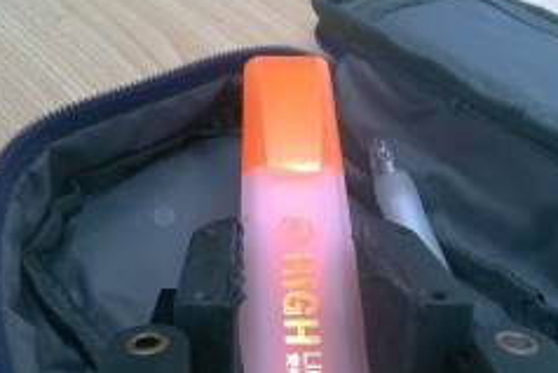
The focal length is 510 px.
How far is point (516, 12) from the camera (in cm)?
20.3
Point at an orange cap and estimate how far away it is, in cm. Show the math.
Pixel: (289, 139)
Endpoints: (245, 114), (334, 114)
Apparent size = 334 - 245 = 89 px
Real size ~ 2.2 cm
Distance = focal length * real size / apparent size = 510 * 2.2 / 89 = 12.6 cm
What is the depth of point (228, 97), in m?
0.172
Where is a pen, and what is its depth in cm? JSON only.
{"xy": [397, 195], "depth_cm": 14.3}
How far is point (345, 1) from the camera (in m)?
0.188
